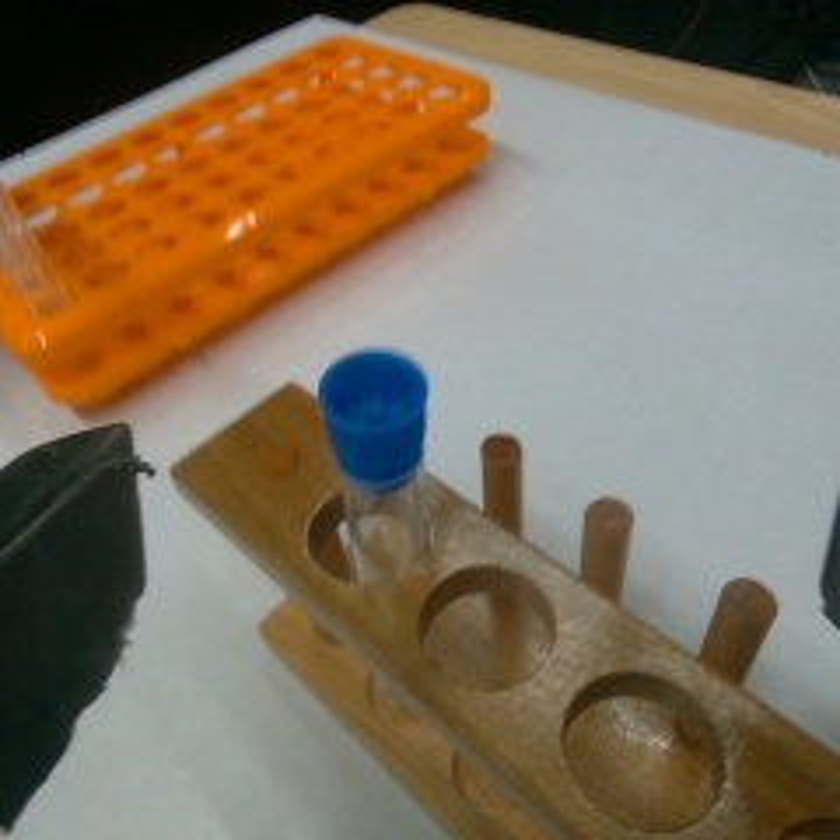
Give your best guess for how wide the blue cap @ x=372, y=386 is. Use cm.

1.4

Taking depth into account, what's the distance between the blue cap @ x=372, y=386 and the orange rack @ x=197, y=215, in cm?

22.5

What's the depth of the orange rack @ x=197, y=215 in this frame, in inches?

12.3

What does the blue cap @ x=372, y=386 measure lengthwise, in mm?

21

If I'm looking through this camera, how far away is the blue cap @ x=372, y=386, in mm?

117

